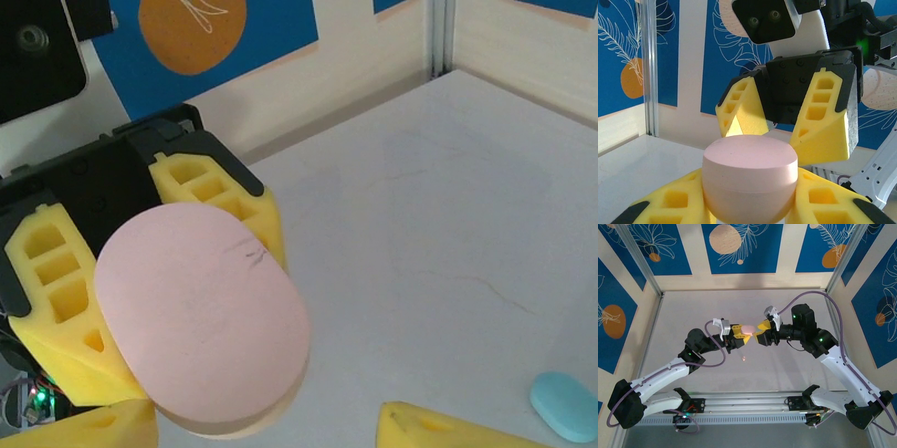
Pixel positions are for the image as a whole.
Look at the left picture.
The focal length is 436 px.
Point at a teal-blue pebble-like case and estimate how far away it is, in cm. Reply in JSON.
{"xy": [568, 408], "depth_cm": 36.0}
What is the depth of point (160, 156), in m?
0.144
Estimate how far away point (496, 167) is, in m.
0.602
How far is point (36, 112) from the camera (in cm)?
13.2
